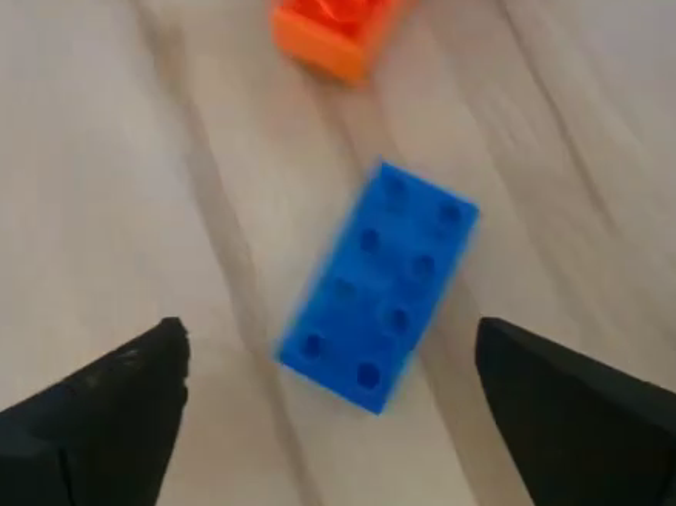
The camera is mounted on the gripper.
the blue block at (381, 283) depth (inches)	5.4
pixel (65, 229) distance to camera (inches)	6.3
pixel (256, 71) distance to camera (inches)	6.9
depth at pixel (488, 176) (inches)	6.6
spatial distance the blue block at (381, 283) to pixel (488, 176) (inches)	2.3
pixel (519, 500) camera range (inches)	5.7
pixel (73, 214) behind pixel (579, 397) (depth) (inches)	3.3
